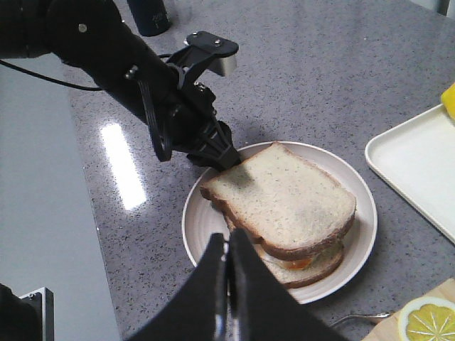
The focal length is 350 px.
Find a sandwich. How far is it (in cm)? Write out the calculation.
Position in the image: (296, 211)
Opposite edges: (243, 161), (340, 262)
Apparent size = sqrt((340 - 243)^2 + (262 - 161)^2) = 140 px
True size: about 14.3 cm
Distance from the camera = focal length * true size / apparent size = 350 * 14.3 / 140 = 35.8 cm
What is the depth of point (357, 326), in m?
0.298
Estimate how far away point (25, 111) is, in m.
2.175
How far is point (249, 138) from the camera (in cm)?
48.2
